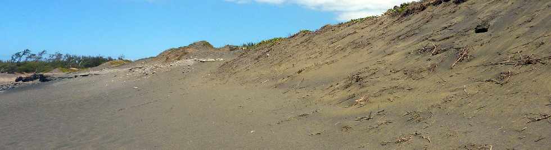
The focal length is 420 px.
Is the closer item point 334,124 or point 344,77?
point 334,124

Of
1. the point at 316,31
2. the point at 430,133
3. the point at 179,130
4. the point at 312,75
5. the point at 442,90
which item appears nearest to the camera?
the point at 430,133

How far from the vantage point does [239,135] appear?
22.5ft

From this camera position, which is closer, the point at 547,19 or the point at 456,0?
the point at 547,19

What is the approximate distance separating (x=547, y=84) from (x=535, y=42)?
64.9 inches

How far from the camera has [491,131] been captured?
453 centimetres

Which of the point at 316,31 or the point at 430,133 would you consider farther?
the point at 316,31

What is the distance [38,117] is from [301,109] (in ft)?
25.7

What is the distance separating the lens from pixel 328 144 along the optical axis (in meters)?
5.57

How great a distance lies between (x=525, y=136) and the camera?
164 inches

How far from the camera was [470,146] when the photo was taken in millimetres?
4320

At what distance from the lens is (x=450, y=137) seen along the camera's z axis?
15.4 feet

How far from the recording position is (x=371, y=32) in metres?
12.4

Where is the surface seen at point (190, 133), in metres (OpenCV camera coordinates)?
(-1.52, 1.05, 7.48)

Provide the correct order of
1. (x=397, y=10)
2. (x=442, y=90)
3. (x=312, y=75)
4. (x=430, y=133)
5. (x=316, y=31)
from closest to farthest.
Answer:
(x=430, y=133), (x=442, y=90), (x=312, y=75), (x=397, y=10), (x=316, y=31)

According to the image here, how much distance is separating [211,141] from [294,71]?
5.57 m

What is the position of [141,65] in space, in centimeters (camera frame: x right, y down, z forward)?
(-801, -57, 2495)

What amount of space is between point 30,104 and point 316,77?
1030cm

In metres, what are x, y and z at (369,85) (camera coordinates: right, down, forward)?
(1.76, 0.19, 7.82)

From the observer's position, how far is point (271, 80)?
39.4ft

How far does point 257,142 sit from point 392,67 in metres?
3.51

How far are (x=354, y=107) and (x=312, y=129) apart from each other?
1.00 meters

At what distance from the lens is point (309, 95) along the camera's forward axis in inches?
352
